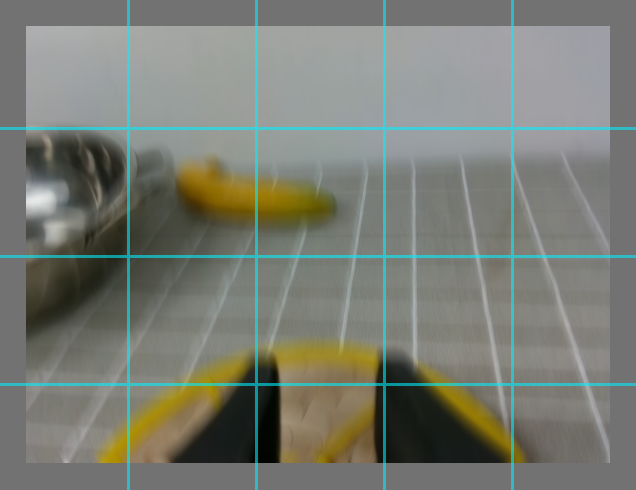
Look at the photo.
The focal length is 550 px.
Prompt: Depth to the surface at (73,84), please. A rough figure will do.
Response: The depth is 54 cm.

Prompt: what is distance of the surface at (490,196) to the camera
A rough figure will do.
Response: Roughly 49 cm.

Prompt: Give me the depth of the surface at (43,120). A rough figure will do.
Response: Depth: 57 cm.

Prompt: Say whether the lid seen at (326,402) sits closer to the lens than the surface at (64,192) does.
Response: yes

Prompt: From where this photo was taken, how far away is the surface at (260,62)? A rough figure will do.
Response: It's 51 cm away.

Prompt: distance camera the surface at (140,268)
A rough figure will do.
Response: It's 45 cm away.

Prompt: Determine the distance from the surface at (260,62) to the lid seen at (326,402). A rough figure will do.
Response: Roughly 34 cm in a straight line.

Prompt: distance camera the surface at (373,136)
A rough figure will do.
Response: Roughly 54 cm from the viewpoint.

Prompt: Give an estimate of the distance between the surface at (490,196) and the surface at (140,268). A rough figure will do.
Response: The distance is about 31 cm.

